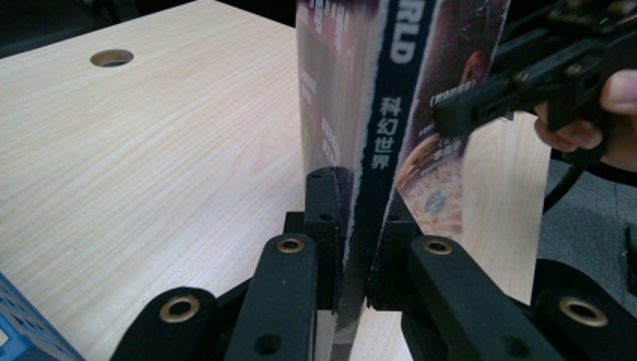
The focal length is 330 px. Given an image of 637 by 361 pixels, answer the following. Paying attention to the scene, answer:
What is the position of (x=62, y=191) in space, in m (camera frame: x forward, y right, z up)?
(0.264, -0.209, -0.009)

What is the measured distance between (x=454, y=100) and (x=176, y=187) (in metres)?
0.226

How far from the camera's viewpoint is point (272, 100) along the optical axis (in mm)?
385

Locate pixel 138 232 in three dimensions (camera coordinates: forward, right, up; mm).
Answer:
(245, -136, -39)

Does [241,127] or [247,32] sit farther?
[247,32]

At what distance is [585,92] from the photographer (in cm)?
17.4

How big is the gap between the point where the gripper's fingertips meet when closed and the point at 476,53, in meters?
0.130

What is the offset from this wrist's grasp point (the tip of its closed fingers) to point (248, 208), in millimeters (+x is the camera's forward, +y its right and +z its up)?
(158, -68, -15)

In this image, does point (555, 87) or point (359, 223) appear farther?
point (555, 87)

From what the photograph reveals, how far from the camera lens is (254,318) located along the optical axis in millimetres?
55

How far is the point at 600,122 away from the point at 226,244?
273 mm

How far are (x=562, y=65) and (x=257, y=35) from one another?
43.4 cm

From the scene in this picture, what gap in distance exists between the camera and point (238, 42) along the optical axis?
0.479 metres

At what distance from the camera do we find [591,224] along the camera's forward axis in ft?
3.780

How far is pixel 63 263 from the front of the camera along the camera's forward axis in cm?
22.2

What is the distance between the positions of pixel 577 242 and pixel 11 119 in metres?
1.432

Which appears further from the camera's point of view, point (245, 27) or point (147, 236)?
point (245, 27)

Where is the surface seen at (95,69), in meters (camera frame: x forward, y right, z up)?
(0.394, -0.272, 0.135)

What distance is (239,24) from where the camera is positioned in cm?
52.5

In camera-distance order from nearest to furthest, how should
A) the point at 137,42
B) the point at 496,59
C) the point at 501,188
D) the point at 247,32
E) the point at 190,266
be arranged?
the point at 496,59 → the point at 190,266 → the point at 501,188 → the point at 137,42 → the point at 247,32

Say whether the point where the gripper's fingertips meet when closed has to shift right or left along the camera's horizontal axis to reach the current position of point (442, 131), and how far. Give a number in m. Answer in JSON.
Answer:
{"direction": "right", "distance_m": 0.064}

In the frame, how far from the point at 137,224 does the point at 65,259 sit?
4.9cm

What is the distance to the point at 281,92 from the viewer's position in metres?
0.398

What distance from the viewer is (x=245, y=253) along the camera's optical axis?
0.242 m

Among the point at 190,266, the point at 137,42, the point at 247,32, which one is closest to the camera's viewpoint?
the point at 190,266

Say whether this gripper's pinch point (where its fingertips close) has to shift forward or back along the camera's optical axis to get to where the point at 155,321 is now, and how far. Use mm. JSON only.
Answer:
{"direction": "back", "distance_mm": 57}

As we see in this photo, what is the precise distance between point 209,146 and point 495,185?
28.2 cm
